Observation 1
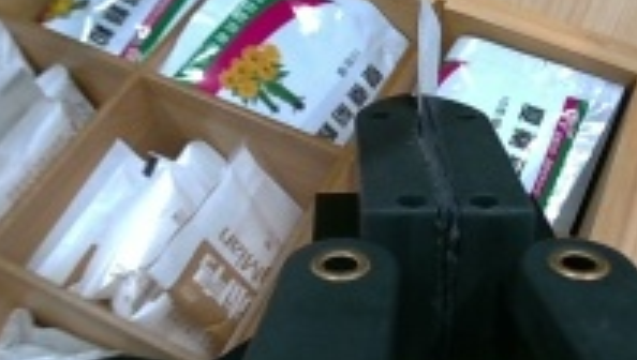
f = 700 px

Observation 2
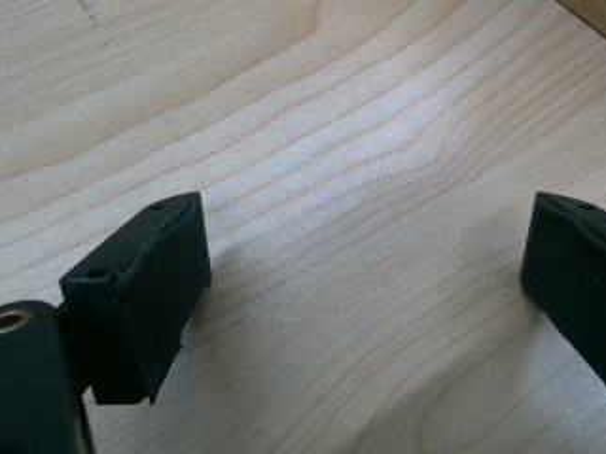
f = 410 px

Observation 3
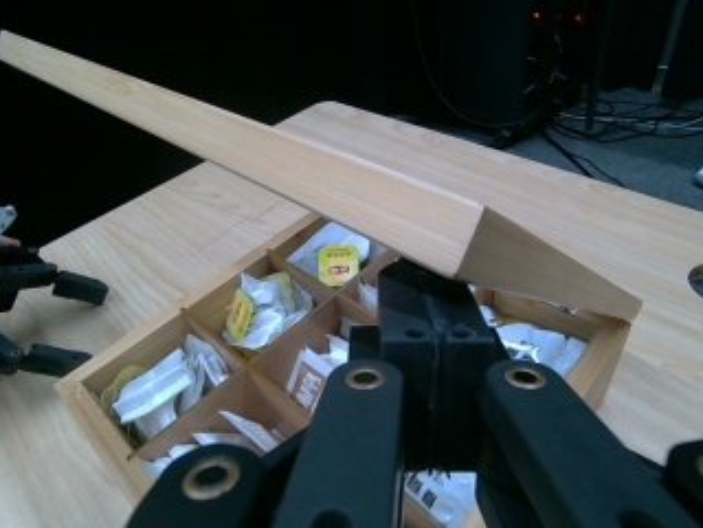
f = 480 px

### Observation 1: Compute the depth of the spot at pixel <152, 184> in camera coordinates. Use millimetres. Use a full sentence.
By my estimate, the spot at pixel <152, 184> is 210 millimetres from the camera.

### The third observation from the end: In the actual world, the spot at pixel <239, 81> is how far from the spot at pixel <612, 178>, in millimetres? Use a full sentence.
The spot at pixel <239, 81> and the spot at pixel <612, 178> are 115 millimetres apart.

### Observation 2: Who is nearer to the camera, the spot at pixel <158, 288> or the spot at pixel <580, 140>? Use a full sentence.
Measured from the camera, the closer of the spot at pixel <158, 288> and the spot at pixel <580, 140> is the spot at pixel <158, 288>.

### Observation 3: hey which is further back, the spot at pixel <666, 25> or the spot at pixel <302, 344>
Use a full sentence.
Between the spot at pixel <666, 25> and the spot at pixel <302, 344>, the more distant from the lens is the spot at pixel <666, 25>.

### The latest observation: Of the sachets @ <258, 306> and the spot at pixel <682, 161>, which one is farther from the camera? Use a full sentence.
Given the spot at pixel <682, 161> and the sachets @ <258, 306>, the farther one from the lens is the spot at pixel <682, 161>.

